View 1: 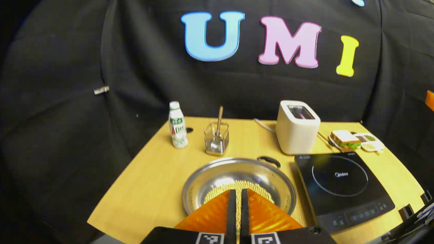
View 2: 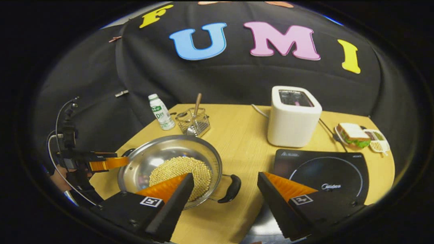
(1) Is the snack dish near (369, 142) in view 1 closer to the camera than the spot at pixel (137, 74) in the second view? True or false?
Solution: true
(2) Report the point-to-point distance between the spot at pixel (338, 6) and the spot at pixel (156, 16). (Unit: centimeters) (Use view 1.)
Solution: 109.7cm
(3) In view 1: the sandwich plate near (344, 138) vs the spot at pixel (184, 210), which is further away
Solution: the sandwich plate near (344, 138)
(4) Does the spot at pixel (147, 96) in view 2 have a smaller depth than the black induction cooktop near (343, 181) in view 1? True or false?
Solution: false
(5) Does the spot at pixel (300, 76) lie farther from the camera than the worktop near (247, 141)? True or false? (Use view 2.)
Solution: true
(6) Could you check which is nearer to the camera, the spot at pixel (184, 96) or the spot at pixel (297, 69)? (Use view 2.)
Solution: the spot at pixel (297, 69)
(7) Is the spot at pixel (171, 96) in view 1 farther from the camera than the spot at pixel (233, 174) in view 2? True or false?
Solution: true
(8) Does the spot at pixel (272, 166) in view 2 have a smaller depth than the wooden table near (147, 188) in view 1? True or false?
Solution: true
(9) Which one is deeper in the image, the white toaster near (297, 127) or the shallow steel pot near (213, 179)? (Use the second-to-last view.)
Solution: the white toaster
